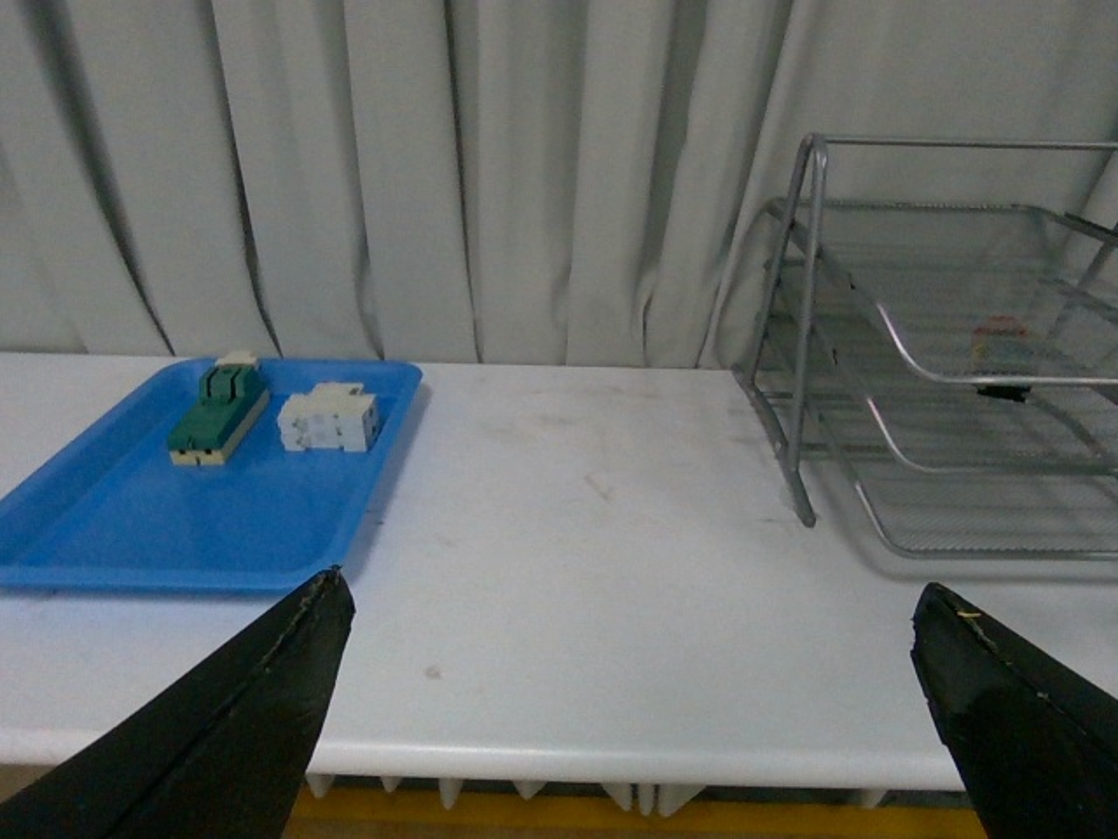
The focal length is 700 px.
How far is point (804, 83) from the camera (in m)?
0.594
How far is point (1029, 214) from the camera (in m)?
0.641
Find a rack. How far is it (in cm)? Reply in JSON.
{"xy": [823, 334], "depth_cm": 53.7}
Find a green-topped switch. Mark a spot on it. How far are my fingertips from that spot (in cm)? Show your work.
Where the fingertips would meet: pixel (619, 576), depth ≈ 10.2 cm
Green-topped switch: pixel (217, 411), depth ≈ 61.5 cm
Forward = object depth − fingertip depth = 61.5 − 10.2 = 51.3 cm
Right of the fingertips ≈ -31.1 cm
Down from the fingertips ≈ -3.7 cm
Distance = √(forward² + right² + down²) = √(51.3² + (-31.1)² + (-3.7)²) = 60.1 cm
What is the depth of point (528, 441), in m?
0.642
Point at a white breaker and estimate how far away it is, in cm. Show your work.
Location: (327, 420)
Edges: (278, 416), (378, 416)
Size in the image = 378 − 278 = 100 px
Actual size ≈ 8.4 cm
Distance = focal length × actual size ÷ size in the image = 700 × 8.4 ÷ 100 = 58.8 cm
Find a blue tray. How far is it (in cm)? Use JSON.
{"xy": [105, 523], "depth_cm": 53.0}
